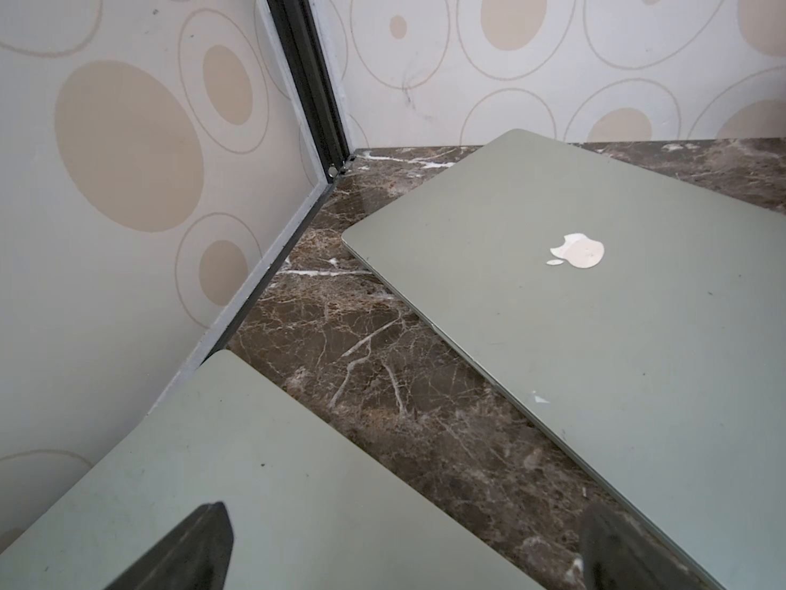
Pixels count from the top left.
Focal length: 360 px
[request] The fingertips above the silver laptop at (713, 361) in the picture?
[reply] No.
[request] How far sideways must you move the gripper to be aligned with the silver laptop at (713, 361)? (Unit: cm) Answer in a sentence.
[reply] The arm's lateral step to align the jaws with the silver laptop at (713, 361) is 15.3 centimeters to the right.
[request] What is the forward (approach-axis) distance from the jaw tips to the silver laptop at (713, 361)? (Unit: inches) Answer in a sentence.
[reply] Projected onto the approach axis, the distance from the fingertips to the silver laptop at (713, 361) comes to 3.3 inches.
